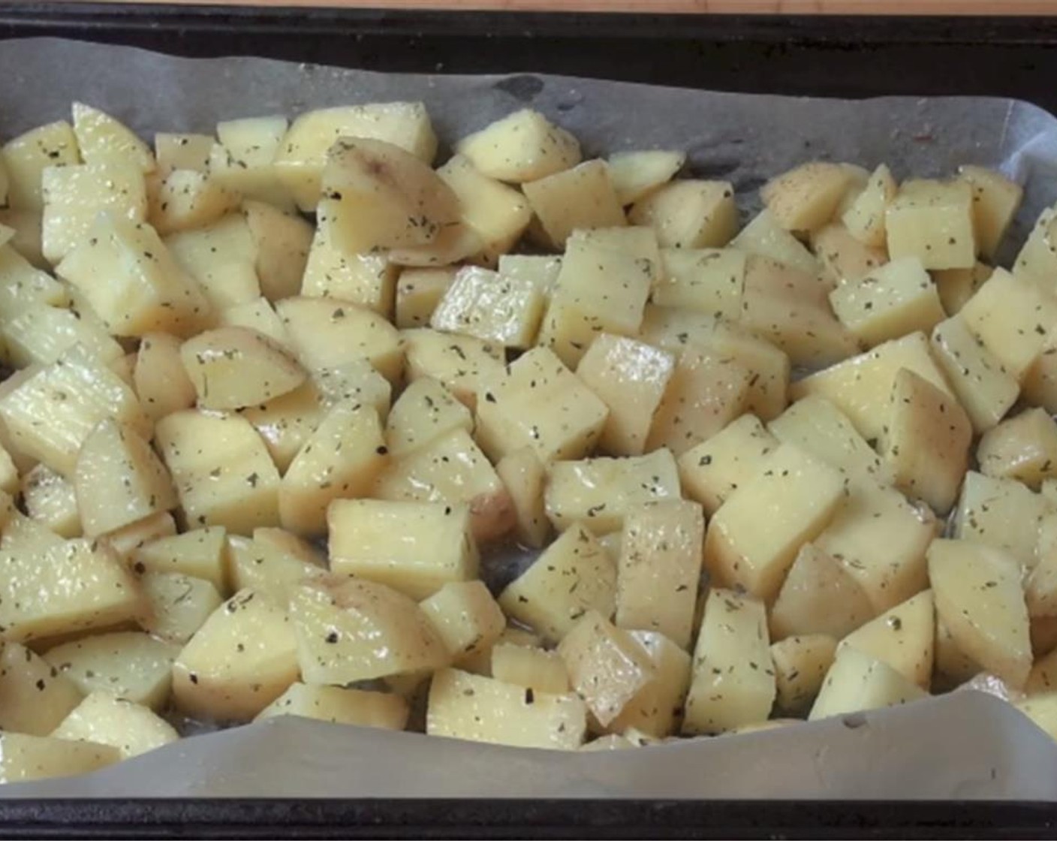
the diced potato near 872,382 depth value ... 604 mm
